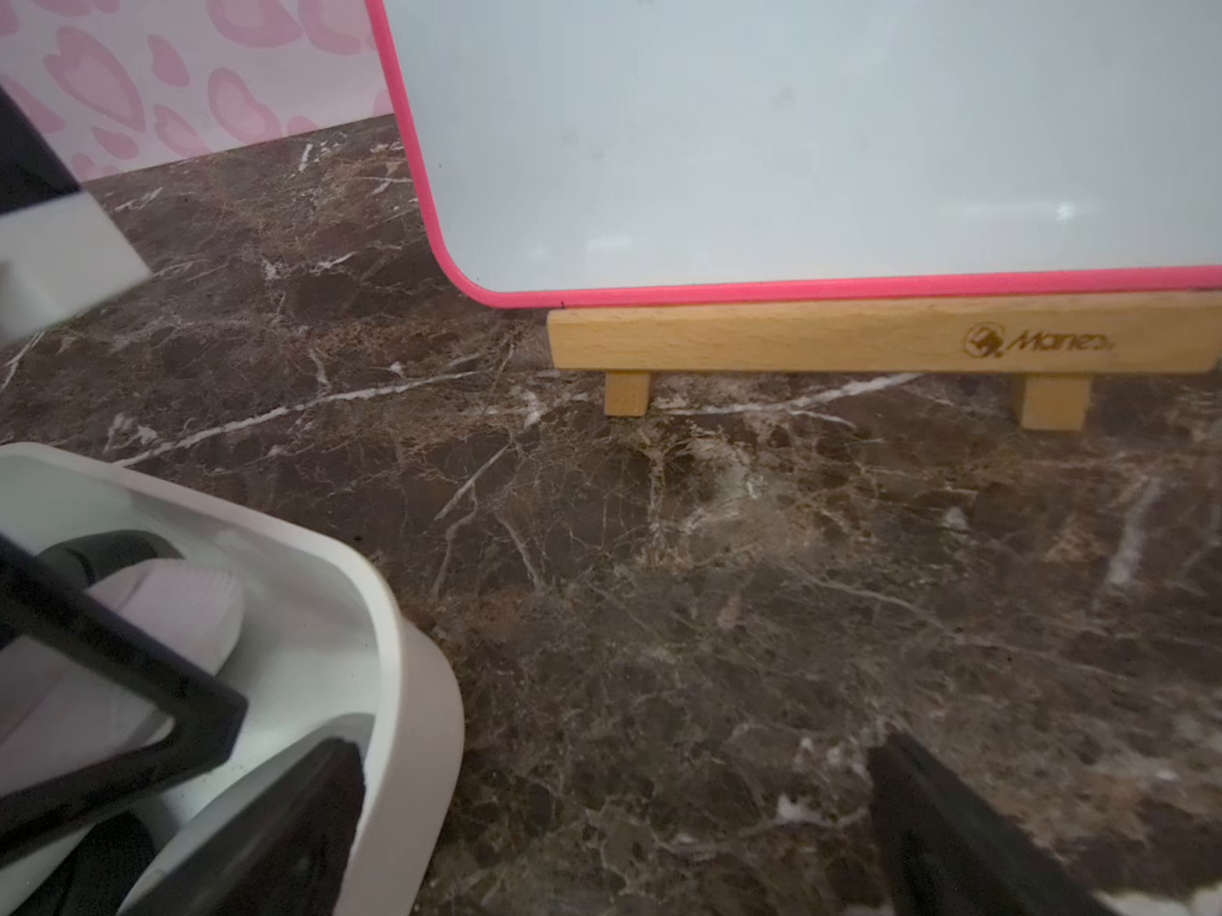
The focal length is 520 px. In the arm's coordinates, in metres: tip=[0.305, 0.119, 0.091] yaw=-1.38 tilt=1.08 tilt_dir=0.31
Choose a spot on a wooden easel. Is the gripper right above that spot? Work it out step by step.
Wooden easel: pixel (894, 332)
Going straight down, the gripper lands at: (666, 804)
Gap right in the picture ≈ 0.081 m
Gap up in the picture ≈ 0.110 m
Picture right, in the arm's axes = (cos(yaw), sin(yaw)) = (cos(-1.38), sin(-1.38)) = (0.190, -0.982)
Picture up, in the arm's axes = (-sin(yaw), cos(yaw)) = (0.982, 0.190)
Move = gap right · picture right + gap up · picture up = 0.081 · (0.190, -0.982) + 0.110 · (0.982, 0.190) = (0.123, -0.059) m
New position = tip + move = (0.305, 0.119) + (0.123, -0.059) = (0.428, 0.060) m
Distance to move = √(0.123² + (-0.059)²) = 0.136 m
Lined up (within 0.02 m)? 0.136 ≥ 0.02, so no
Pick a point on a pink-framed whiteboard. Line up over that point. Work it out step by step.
Pink-framed whiteboard: pixel (837, 122)
Going straight down, the gripper lands at: (666, 804)
Gap right in the picture ≈ 0.070 m
Gap up in the picture ≈ 0.150 m
Picture right, in the arm's axes = (cos(yaw), sin(yaw)) = (cos(-1.38), sin(-1.38)) = (0.190, -0.982)
Picture up, in the arm's axes = (-sin(yaw), cos(yaw)) = (0.982, 0.190)
Move = gap right · picture right + gap up · picture up = 0.070 · (0.190, -0.982) + 0.150 · (0.982, 0.190) = (0.161, -0.040) m
New position = tip + move = (0.305, 0.119) + (0.161, -0.040) = (0.466, 0.079) m
Distance to move = √(0.161² + (-0.040)²) = 0.166 m
Lined up before moving (within 0.02 m)? 0.166 ≥ 0.02, so no
